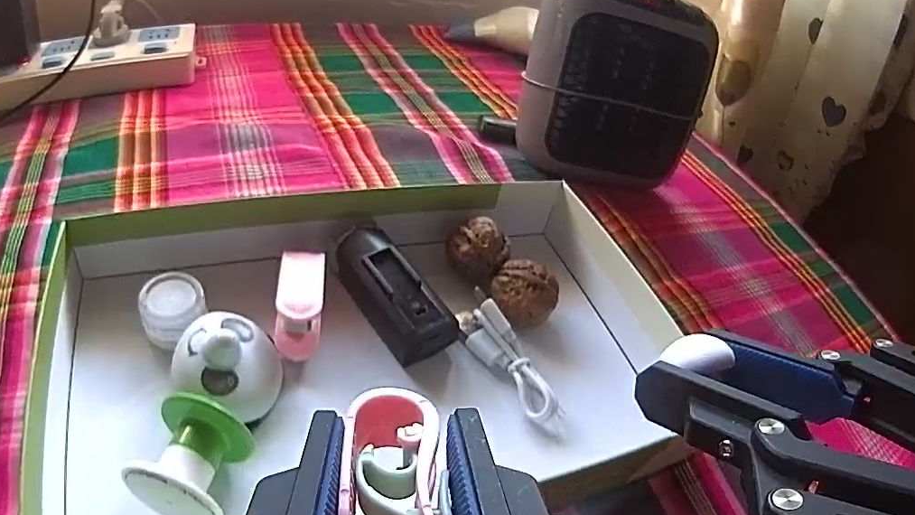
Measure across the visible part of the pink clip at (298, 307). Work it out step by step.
True size: about 4.4 cm
Opposite edges: (295, 361), (303, 252)
Size in pixels = sqrt((303 - 295)^2 + (361 - 252)^2) = 109 px
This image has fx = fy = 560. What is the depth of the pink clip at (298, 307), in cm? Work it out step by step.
Distance = focal length * true size / size in pixels = 560 * 4.4 / 109 = 22.6 cm
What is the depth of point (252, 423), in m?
0.191
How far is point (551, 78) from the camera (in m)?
0.297
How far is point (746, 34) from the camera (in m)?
0.415
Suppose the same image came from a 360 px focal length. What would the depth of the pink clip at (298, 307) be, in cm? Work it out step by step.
Distance = focal length * true size / size in pixels = 360 * 4.4 / 109 = 14.5 cm
